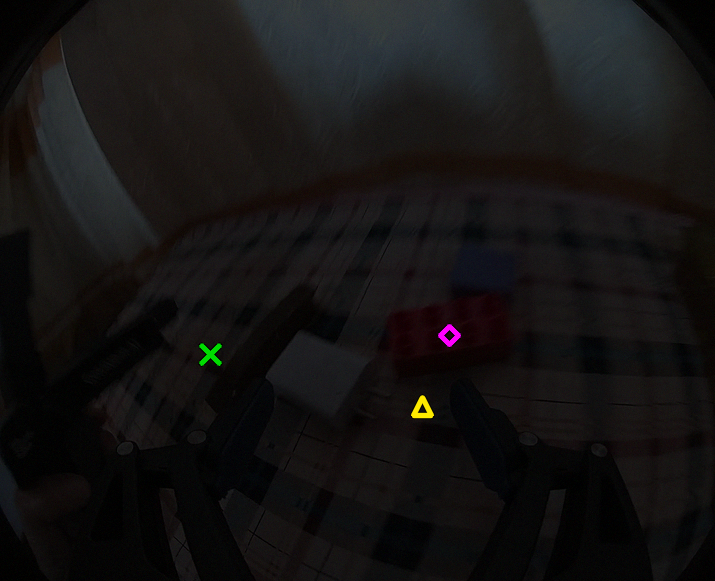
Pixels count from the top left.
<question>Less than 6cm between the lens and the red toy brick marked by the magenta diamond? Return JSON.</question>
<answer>{"estimate": false}</answer>
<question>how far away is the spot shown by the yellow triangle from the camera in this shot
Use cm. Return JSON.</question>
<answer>{"estimate_cm": 12.7}</answer>
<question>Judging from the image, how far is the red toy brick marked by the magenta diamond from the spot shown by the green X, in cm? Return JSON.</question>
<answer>{"estimate_cm": 18.1}</answer>
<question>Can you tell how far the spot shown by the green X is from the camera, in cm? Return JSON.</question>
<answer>{"estimate_cm": 19.8}</answer>
